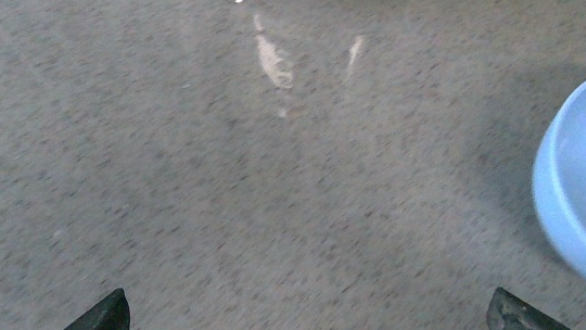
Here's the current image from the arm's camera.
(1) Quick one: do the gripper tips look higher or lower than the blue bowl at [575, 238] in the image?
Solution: lower
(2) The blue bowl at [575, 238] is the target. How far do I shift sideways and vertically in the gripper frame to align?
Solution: 5.3 inches to the right, 1.6 inches down
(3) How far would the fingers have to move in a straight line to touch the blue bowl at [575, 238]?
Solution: 6.5 inches
